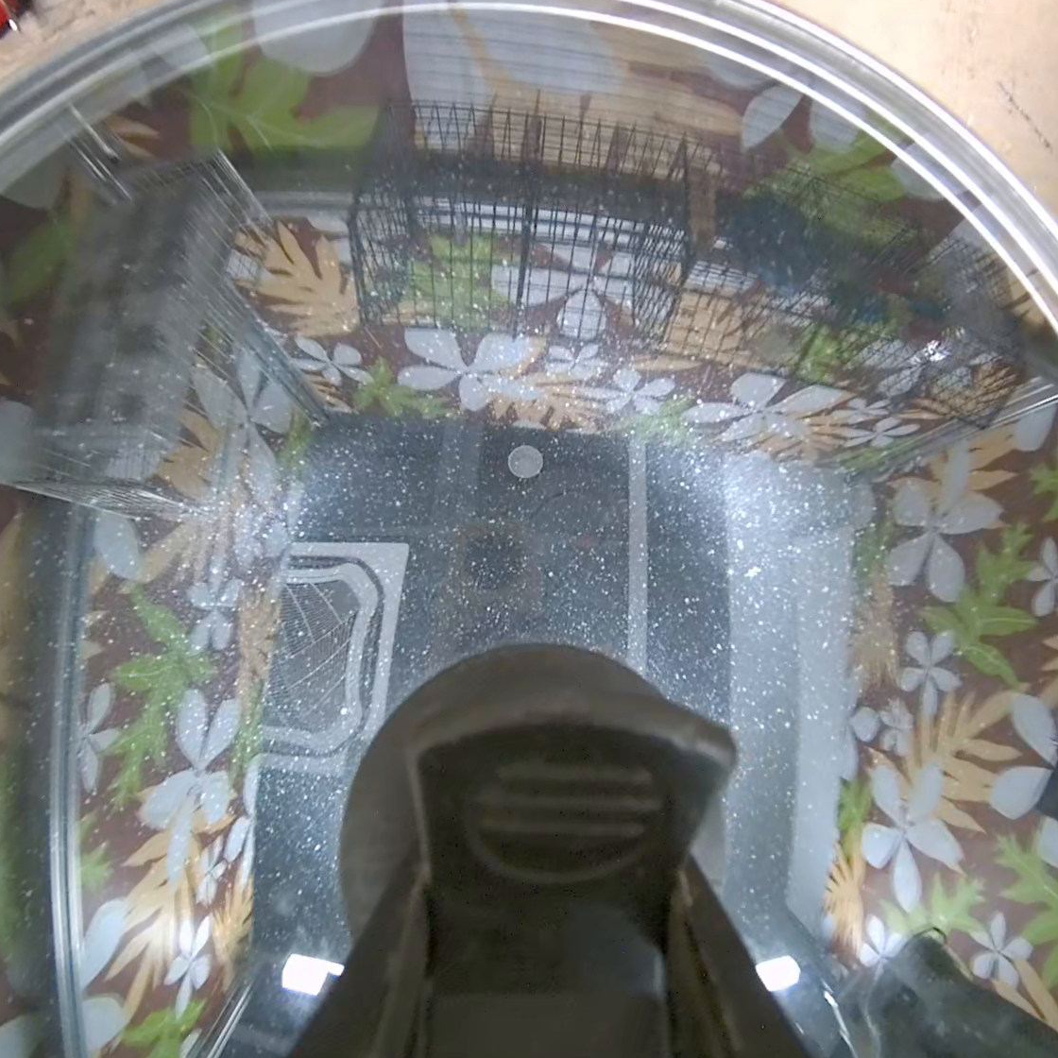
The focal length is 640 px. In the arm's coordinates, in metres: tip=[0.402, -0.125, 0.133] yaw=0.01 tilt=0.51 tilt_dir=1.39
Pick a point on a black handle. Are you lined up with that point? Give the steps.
Black handle: pixel (539, 748)
Spot straight below the gripper: (553, 880)
Offset right in the picture ≈ -0.004 m
Offset up in the picture ≈ 0.026 m
Picture right, in the arm's axes = (cos(yaw), sin(yaw)) = (cos(0.01), sin(0.01)) = (1.000, 0.010)
Picture up, in the arm's axes = (-sin(yaw), cos(yaw)) = (-0.010, 1.000)
Move = offset right · picture right + offset up · picture up = -0.004 · (1.000, 0.010) + 0.026 · (-0.010, 1.000) = (-0.004, 0.026) m
Goal = tip + move = (0.402, -0.125) + (-0.004, 0.026) = (0.398, -0.099) m
Distance to move = √((-0.004)² + 0.026²) = 0.026 m
Lined up (within 0.02 m)? 0.026 ≥ 0.02, so no
